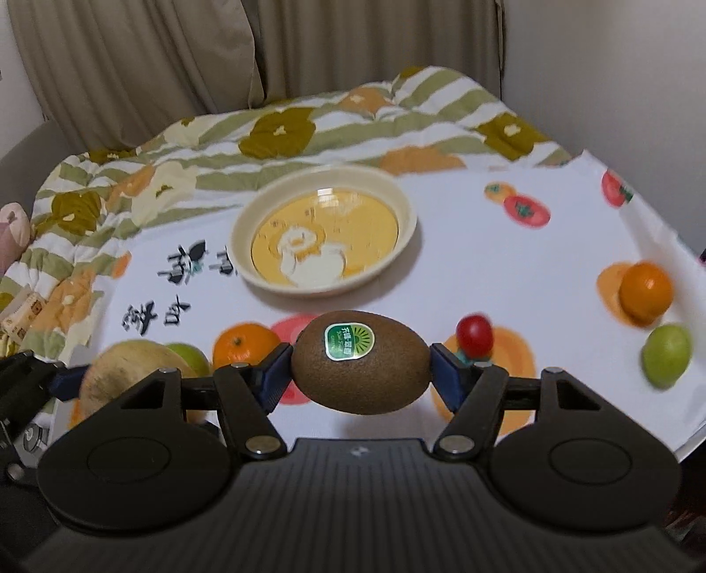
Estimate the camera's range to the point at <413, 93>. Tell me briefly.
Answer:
Roughly 103.3cm.
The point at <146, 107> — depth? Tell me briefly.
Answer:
111.6cm from the camera.
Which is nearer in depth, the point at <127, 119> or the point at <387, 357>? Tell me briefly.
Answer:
Pretty sure it's the point at <387, 357>.
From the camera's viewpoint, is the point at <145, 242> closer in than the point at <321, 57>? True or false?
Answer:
True.
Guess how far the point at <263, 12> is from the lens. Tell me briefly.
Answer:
It's 89.6cm away.
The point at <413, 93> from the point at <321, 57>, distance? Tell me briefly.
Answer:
That's roughly 43.2cm.
